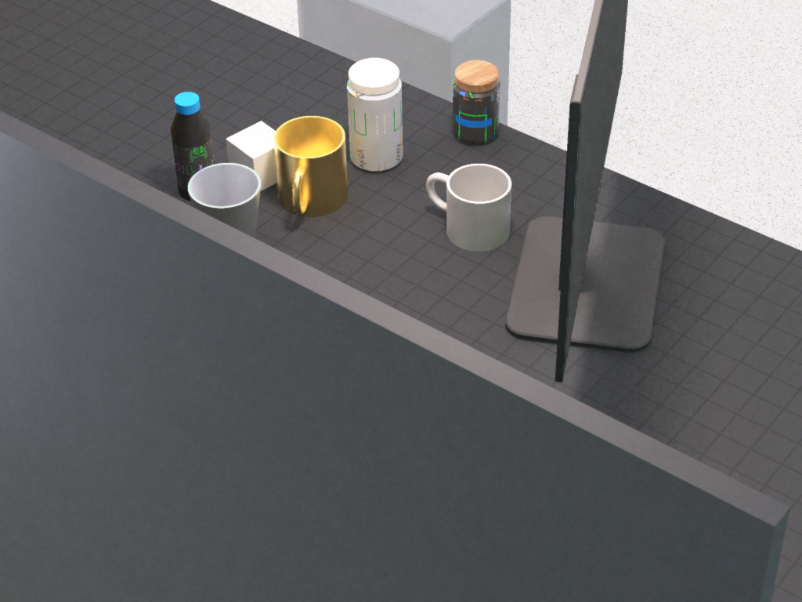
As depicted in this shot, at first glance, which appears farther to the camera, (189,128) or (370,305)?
(189,128)

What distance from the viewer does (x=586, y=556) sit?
120.3 centimetres

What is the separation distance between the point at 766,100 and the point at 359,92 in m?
1.931

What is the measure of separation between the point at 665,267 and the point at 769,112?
1861mm

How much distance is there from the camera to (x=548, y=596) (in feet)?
4.130

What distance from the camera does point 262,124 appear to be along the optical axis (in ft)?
7.262

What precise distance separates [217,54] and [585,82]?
981 mm

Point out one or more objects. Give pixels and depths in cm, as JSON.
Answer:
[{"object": "jar", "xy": [476, 102], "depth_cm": 221.7}, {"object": "monitor", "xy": [612, 248], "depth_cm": 209.0}]

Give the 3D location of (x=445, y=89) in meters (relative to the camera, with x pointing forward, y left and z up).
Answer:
(3.500, -0.090, 0.429)

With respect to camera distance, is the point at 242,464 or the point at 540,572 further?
the point at 242,464

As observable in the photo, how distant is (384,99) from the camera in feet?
7.051

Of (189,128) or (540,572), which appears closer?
(540,572)

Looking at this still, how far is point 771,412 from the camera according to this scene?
1.894 m

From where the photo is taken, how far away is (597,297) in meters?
2.025

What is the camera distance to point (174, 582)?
1644 mm

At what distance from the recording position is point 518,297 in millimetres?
2027

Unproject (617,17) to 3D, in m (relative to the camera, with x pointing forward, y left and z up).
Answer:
(1.930, -0.243, 0.318)

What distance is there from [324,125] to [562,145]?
1.651 m
